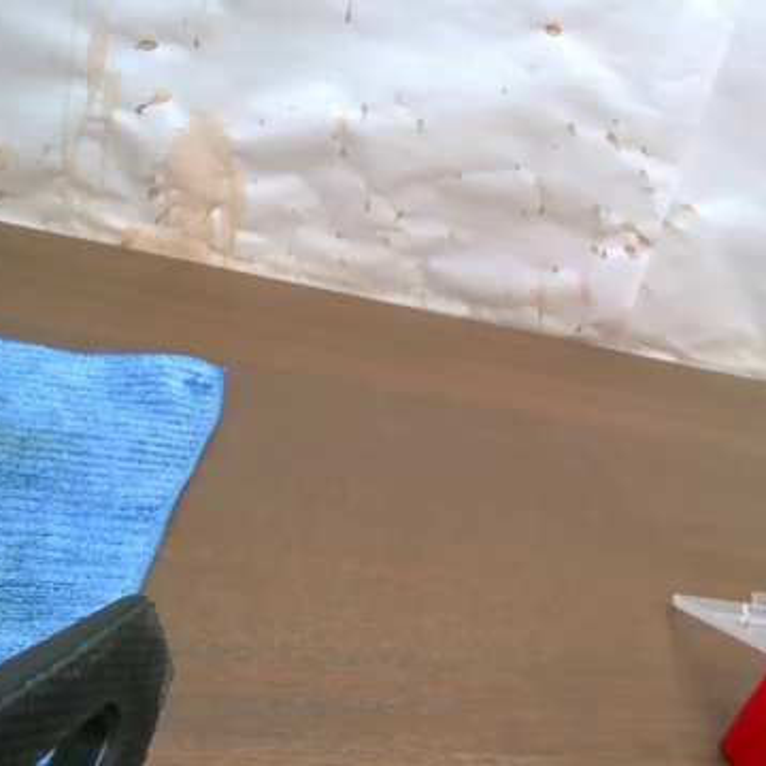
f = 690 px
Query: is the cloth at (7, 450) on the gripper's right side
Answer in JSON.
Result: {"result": false}
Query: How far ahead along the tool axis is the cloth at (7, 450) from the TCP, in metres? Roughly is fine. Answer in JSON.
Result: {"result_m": 0.20}
